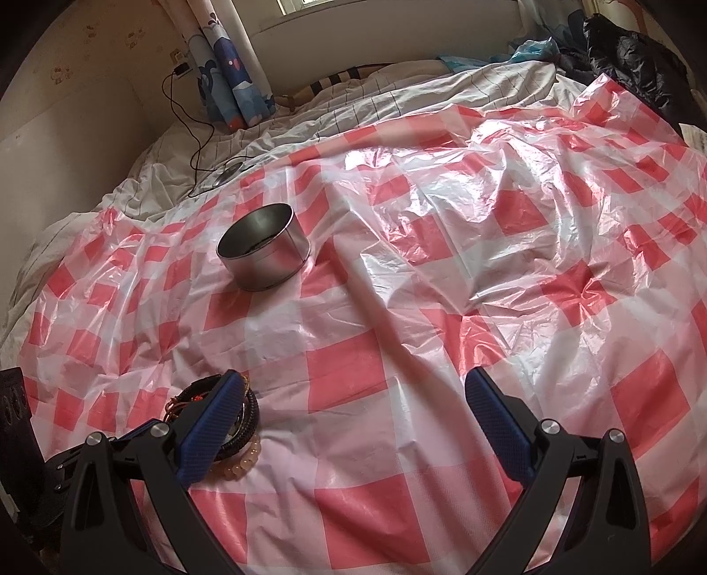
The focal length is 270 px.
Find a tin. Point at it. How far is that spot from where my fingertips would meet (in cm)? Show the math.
Where the fingertips would meet: pixel (357, 372), depth ~ 12.9 cm
Tin: pixel (263, 247), depth ~ 24.7 cm
Ahead = object depth - fingertip depth = 24.7 - 12.9 = 11.8 cm
Right of the fingertips ~ -8.9 cm
Down from the fingertips ~ -8.4 cm
Total distance = sqrt(ahead**2 + right**2 + down**2) = sqrt(11.8**2 + (-8.9)**2 + (-8.4)**2) = 17.0 cm
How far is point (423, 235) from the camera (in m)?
0.247
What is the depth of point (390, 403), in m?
0.153
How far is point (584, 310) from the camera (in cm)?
14.8
